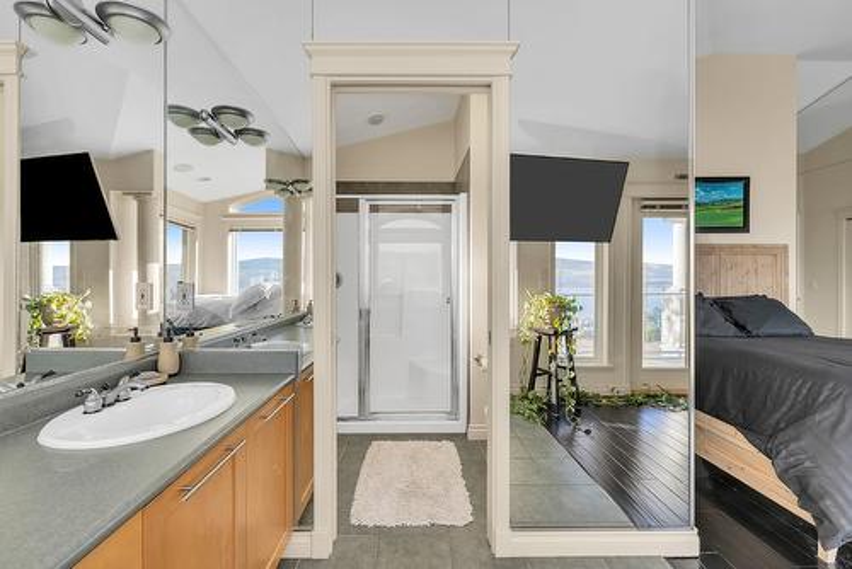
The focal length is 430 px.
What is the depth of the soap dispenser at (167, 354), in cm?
188.7
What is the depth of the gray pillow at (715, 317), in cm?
276.6
